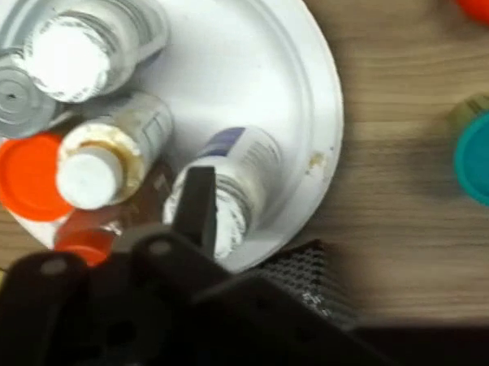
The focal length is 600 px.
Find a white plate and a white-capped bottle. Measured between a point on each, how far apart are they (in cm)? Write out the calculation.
White plate: at (242, 72), depth ≈ 34.0 cm
White-capped bottle: at (101, 38), depth ≈ 26.0 cm
Difference across the image ≈ 5.9 cm
Depth difference = 34.0 − 26.0 = 8.0 cm
Distance = √(difference across the image² + depth difference²) = √(5.9² + 8.0²) = 9.9 cm
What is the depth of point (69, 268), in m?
0.106
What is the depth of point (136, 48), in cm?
28.6
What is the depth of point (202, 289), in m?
0.097
